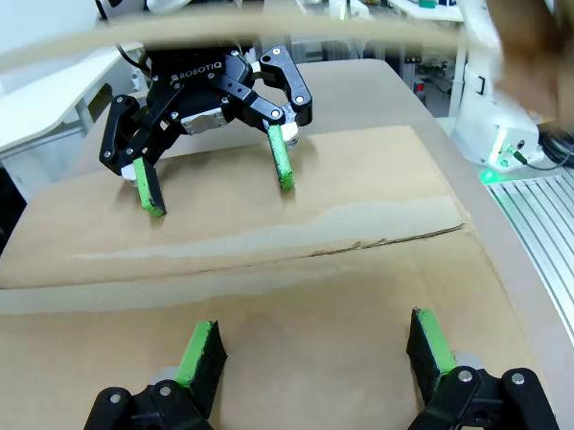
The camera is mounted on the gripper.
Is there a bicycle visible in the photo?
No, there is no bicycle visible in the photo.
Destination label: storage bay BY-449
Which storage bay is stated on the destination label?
Storage bay BY-449.
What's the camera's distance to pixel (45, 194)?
27.2 cm.
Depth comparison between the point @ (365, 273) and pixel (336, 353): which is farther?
The point @ (365, 273).
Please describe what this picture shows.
The picture shows a black robotic gripper with green-padded fingers above a table covered with brown cardboard, with the camera's own gripper fingers at the lower edge and laboratory equipment in the background.
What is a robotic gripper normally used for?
Grasping and holding objects.
